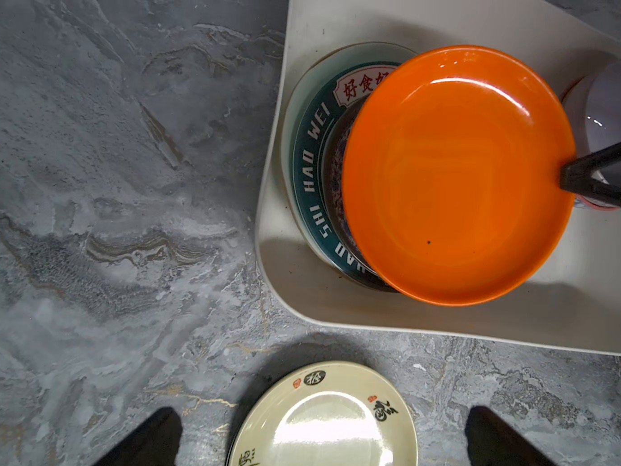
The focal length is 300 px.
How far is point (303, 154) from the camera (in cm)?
23.2
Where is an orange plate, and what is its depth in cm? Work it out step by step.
Pixel: (462, 143)
Edges: (343, 171), (558, 179)
Size in the image = √((558 − 343)² + (179 − 171)²) = 215 px
Actual size ≈ 14.5 cm
Depth = focal length × actual size ÷ size in the image = 300 × 14.5 ÷ 215 = 20.2 cm
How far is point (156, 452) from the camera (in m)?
0.084
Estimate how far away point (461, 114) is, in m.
0.201
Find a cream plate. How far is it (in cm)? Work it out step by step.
Pixel: (321, 459)
Edges: (230, 450), (417, 450)
Size in the image = 417 − 230 = 187 px
Actual size ≈ 15.2 cm
Depth = focal length × actual size ÷ size in the image = 300 × 15.2 ÷ 187 = 24.4 cm
